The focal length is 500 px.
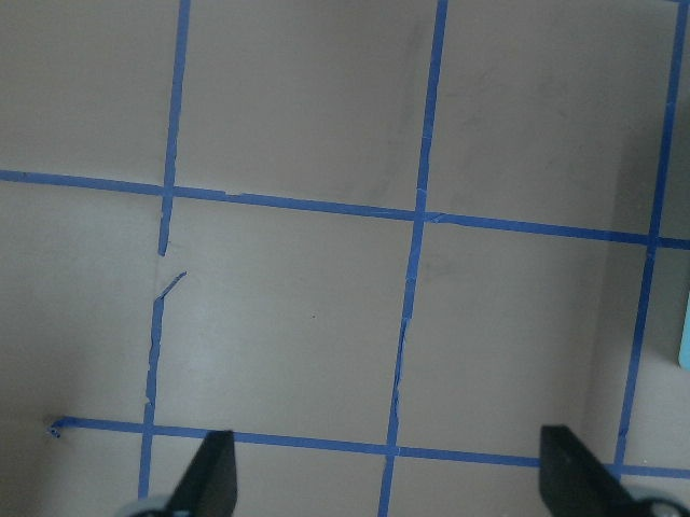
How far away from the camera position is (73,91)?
475 mm

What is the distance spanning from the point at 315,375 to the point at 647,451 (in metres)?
0.36

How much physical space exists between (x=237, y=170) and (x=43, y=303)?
23.2cm

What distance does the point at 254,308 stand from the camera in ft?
1.63

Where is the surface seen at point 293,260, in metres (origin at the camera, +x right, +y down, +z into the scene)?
(-0.057, 0.005, 0.494)

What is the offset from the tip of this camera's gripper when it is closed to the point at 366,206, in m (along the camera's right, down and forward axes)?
(0.004, -0.108, 0.332)

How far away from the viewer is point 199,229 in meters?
0.49

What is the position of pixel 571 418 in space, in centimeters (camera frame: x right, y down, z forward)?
(22.8, 16.9, 51.5)

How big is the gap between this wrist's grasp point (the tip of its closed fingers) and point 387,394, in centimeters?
35.8

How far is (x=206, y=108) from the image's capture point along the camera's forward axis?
48.0cm

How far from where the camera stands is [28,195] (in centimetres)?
48.0

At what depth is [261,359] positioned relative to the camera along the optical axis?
1.640 ft

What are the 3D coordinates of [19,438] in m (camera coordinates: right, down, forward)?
(-0.333, 0.185, 0.498)

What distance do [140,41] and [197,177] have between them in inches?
5.44

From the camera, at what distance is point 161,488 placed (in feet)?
1.66

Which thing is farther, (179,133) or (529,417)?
(529,417)

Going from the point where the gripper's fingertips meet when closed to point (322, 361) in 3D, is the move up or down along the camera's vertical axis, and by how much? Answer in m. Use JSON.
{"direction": "down", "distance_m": 0.047}

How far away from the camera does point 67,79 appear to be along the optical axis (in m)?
0.47

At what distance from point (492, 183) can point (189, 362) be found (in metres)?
0.35

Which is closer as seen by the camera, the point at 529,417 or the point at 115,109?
the point at 115,109

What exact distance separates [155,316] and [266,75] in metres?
0.26

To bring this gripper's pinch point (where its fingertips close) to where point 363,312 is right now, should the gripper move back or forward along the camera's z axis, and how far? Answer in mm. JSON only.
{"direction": "forward", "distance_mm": 340}

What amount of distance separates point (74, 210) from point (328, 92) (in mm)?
271

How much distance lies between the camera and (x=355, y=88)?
0.48 metres
